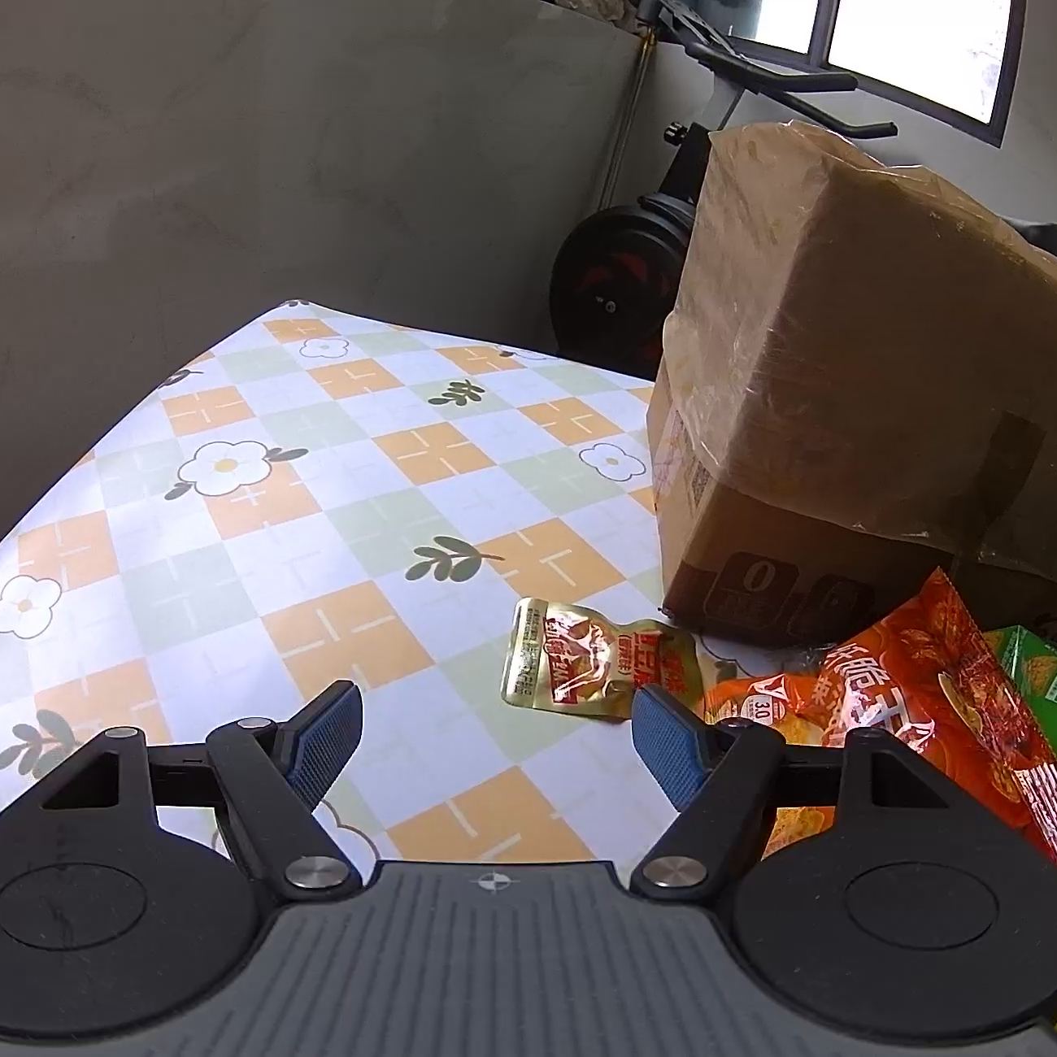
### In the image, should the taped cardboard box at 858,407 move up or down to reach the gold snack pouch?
down

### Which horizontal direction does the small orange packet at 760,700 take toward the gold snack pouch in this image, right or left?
left

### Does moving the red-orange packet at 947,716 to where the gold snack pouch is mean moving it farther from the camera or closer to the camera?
farther

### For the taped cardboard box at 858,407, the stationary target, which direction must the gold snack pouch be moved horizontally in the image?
right

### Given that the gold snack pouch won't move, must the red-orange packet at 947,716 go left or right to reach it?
left

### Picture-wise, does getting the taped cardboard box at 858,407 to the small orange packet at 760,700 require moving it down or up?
down

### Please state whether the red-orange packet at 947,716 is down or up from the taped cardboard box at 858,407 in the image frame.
down

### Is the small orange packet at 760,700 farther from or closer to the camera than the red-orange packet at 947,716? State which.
farther

